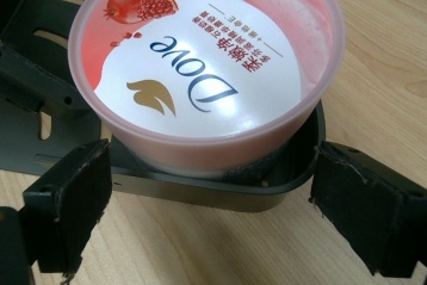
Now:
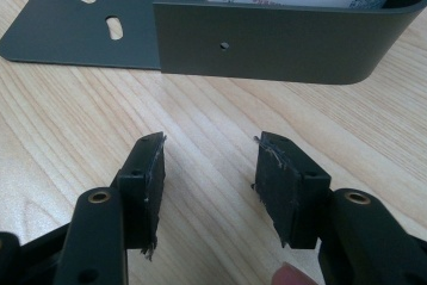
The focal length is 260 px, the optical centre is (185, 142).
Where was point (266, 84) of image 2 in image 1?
[171, 205]
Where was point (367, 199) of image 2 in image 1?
on the gripper
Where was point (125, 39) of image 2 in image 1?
[53, 138]
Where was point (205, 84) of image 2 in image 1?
[114, 201]
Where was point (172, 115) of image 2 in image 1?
hidden
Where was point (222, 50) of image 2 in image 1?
[117, 185]
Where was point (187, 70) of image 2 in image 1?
hidden
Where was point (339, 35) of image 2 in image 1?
[219, 195]
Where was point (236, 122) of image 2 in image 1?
[131, 252]
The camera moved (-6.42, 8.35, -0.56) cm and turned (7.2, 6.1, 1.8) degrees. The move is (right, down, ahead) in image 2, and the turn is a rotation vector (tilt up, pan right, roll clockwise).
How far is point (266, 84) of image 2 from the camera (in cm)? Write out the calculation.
Match in image 1: (171, 205)
Lens distortion: small
Without the rotation = (171, 205) rotated by (-7.2, -6.1, -1.8) degrees = (144, 243)
Disparity in y = 243 - 84 = 159 px
Pixels from centre = 243 - 142 = 101 px
Depth = (focal length * move down - pixels from centre * move ahead) / disparity = (260 * 8.35 - 101 * (-0.56)) / 159 = (2171 - (-56.56)) / 159 = 2227.56 / 159 = 14.0 cm
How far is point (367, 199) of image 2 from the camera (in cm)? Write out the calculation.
Match in image 1: it moves with the camera, so can't triangulate
Estimated depth ≈ 6.0 cm
